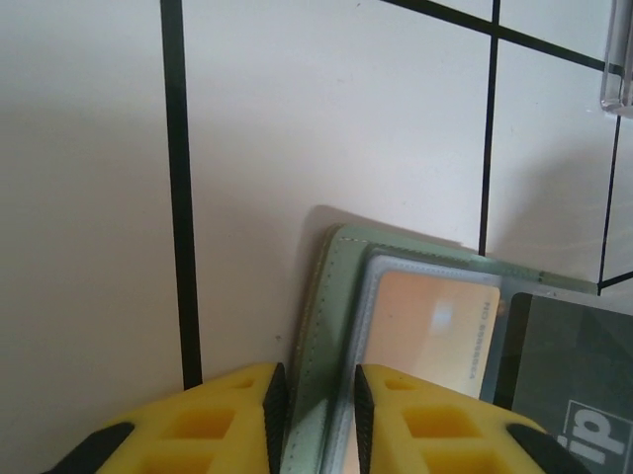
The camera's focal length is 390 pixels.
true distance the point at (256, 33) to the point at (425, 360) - 9.3 centimetres.
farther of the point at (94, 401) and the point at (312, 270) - The point at (312, 270).
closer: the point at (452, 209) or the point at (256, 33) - The point at (256, 33).
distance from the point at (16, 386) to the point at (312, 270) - 6.1 centimetres.
